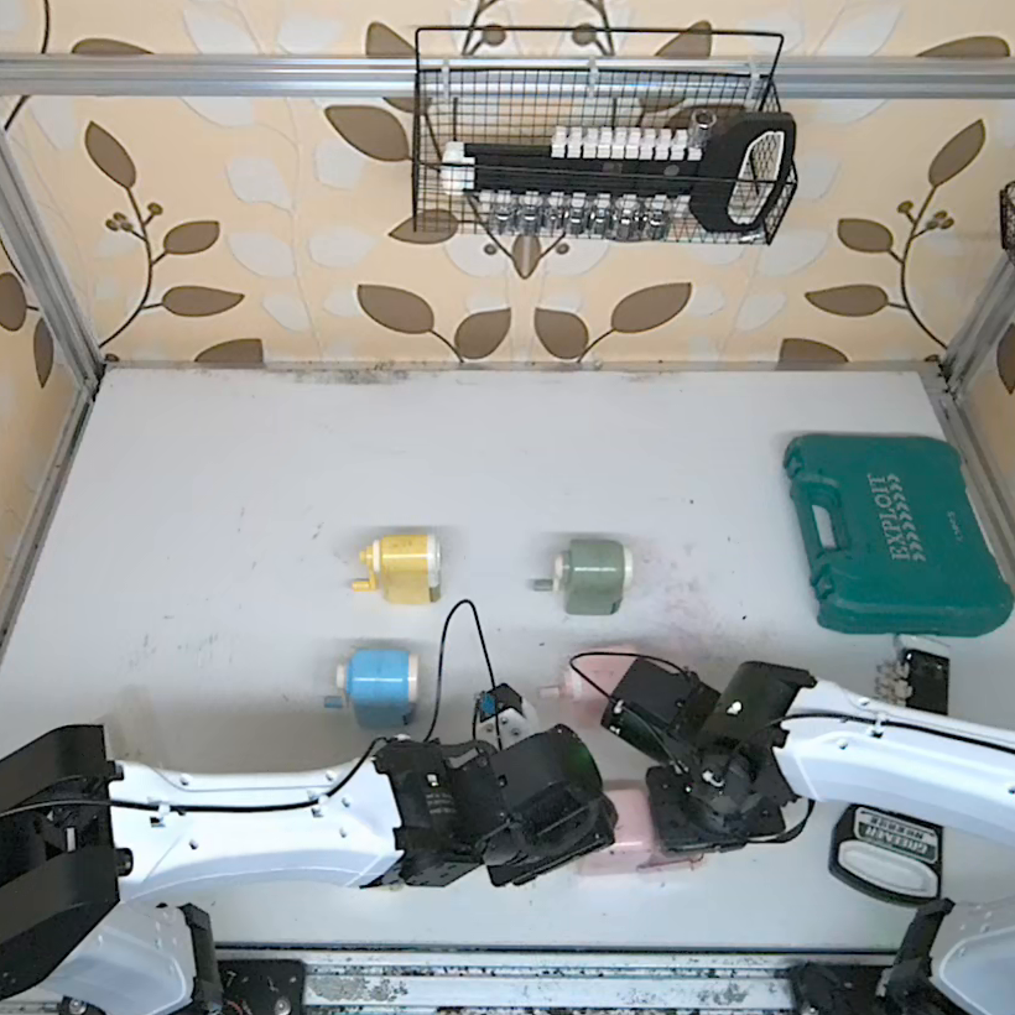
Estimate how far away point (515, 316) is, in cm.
120.3
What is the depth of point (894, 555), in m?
0.98
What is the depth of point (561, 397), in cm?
121.8
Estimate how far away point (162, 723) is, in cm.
91.7
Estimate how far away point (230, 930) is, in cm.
84.5
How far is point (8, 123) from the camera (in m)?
1.00
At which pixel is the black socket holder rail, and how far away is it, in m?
(735, 165), 0.847 m
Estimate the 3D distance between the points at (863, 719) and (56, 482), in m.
0.99
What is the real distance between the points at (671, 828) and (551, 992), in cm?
18.0
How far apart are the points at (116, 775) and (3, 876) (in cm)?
7.1
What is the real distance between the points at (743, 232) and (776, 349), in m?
0.38
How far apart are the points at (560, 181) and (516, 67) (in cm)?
16.1
